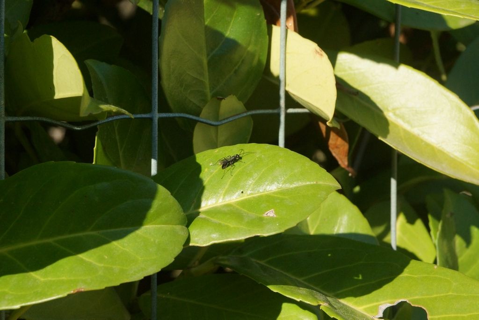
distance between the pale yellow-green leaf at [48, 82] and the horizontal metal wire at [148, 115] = 45 mm.
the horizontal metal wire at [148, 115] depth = 321 mm.
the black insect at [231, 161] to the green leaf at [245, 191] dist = 12 mm.
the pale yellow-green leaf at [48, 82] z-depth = 290 mm.
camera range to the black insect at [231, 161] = 310 mm.
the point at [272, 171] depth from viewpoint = 308 mm.
